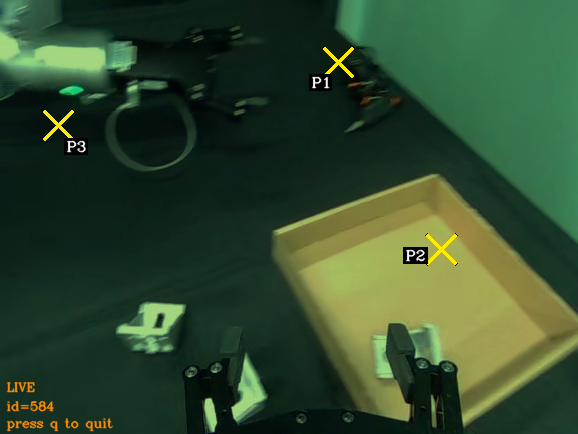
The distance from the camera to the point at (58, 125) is 44.7 cm.
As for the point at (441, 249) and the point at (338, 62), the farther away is the point at (338, 62).
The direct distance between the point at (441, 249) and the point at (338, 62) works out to 37.8 cm.
